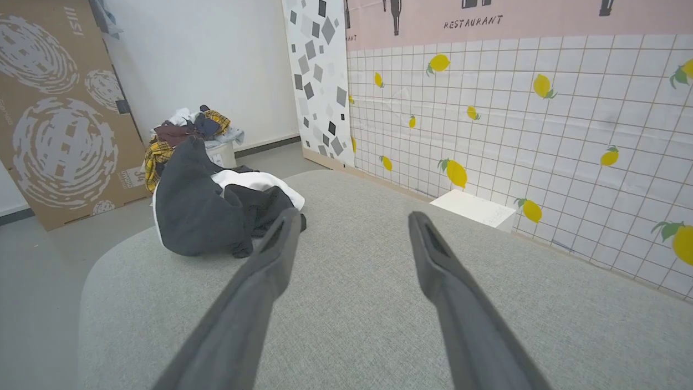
Operator: distance from camera to the spot at (362, 69)? A rough figure will do. Use a full sentence.
Robot: The spot at (362, 69) is at a depth of 111 cm.
Operator: distance from camera to the garment located at (211, 207)? A rough figure will do. Use a full sentence.
Robot: The garment located at (211, 207) is at a depth of 33 cm.
Operator: distance from camera to the spot at (553, 163)? A rough figure will do. Use a full sentence.
Robot: The spot at (553, 163) is at a depth of 70 cm.
Operator: distance from camera to the spot at (116, 291)? A rough figure will do. Use a full sentence.
Robot: The spot at (116, 291) is at a depth of 34 cm.
